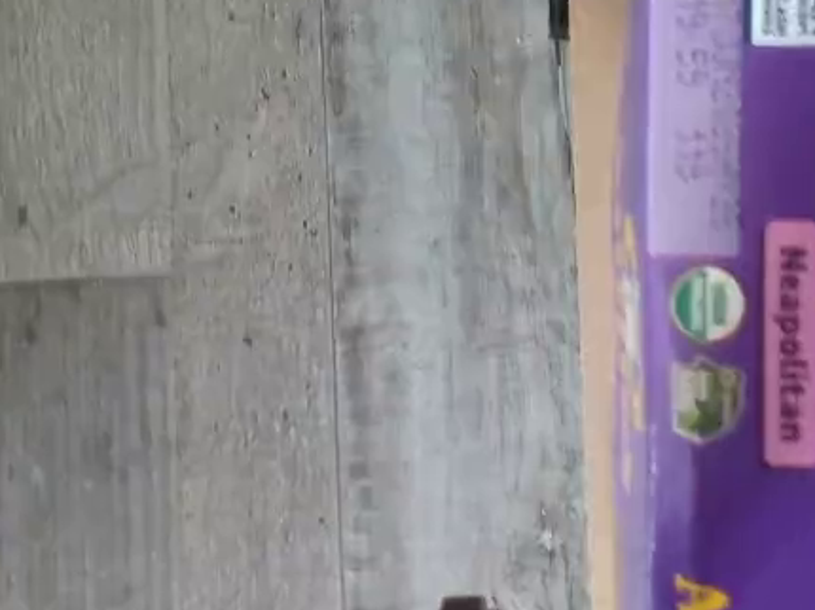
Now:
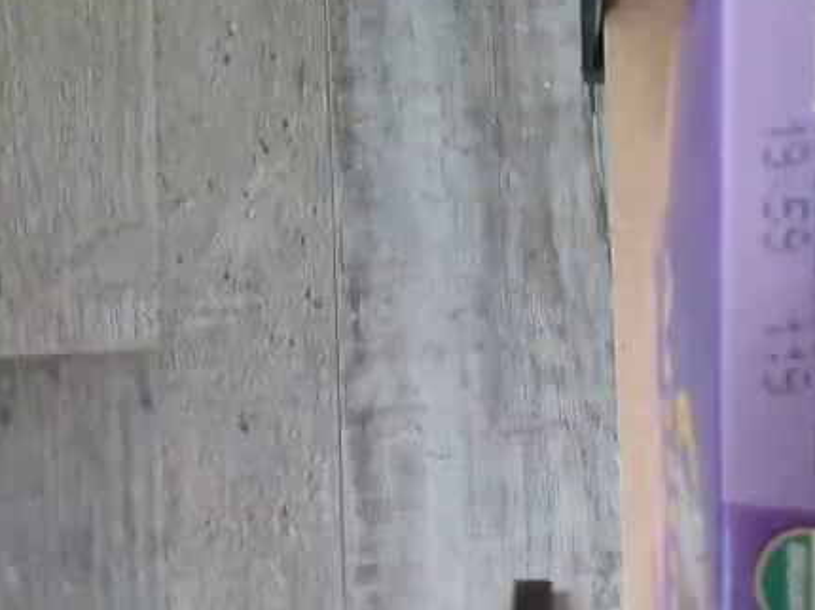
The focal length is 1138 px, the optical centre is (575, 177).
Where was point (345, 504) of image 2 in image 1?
[340, 410]
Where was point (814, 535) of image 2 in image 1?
[708, 271]
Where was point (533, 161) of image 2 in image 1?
[505, 108]
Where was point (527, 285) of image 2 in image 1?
[500, 217]
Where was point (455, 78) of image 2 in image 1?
[436, 34]
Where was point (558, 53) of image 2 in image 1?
[527, 13]
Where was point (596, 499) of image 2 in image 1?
[561, 404]
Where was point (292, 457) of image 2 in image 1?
[292, 369]
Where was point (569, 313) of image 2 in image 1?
[538, 243]
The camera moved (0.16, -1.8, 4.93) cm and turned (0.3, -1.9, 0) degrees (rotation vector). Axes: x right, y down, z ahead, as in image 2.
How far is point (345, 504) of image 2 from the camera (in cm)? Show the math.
Match in image 1: (340, 410)
Lens distortion: small
Without the rotation = (340, 410) rotated by (-0.3, 1.9, 0) degrees = (379, 415)
Parallax in y = 415 - 504 = -89 px
Pixels from centre = 415 - 177 = 238 px
Depth = (focal length × move down - pixels from centre × move ahead) / parallax = (1138 × (-1.8) - 238 × 4.93) / (-89) = (-2048.4 - 1173.34) / (-89) = -3221.74 / (-89) = 36.2 cm
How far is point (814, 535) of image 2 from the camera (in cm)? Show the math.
Match in image 1: (708, 271)
Lens distortion: small
Without the rotation = (708, 271) rotated by (-0.3, 1.9, 0) degrees = (746, 277)
Parallax in y = 277 - 535 = -258 px
Pixels from centre = 277 - 177 = 100 px
Depth = (focal length × move down - pixels from centre × move ahead) / parallax = (1138 × (-1.8) - 100 × 4.93) / (-258) = (-2048.4 - 493) / (-258) = -2541.4 / (-258) = 9.9 cm
